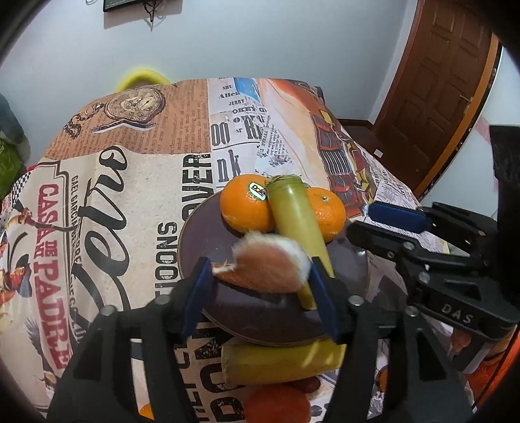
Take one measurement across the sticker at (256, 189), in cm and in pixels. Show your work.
Real span ~ 1.9 cm
Endpoints: (249, 185), (266, 196)
Apparent span = sqrt((266 - 249)**2 + (196 - 185)**2) = 20 px
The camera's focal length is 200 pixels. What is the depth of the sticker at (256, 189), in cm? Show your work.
Depth = focal length * real span / apparent span = 200 * 1.9 / 20 = 19.0 cm
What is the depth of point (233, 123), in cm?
32.7
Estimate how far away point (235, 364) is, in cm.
10.6
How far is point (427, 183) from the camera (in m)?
0.913
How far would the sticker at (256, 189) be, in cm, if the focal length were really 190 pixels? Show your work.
Depth = focal length * real span / apparent span = 190 * 1.9 / 20 = 18.1 cm
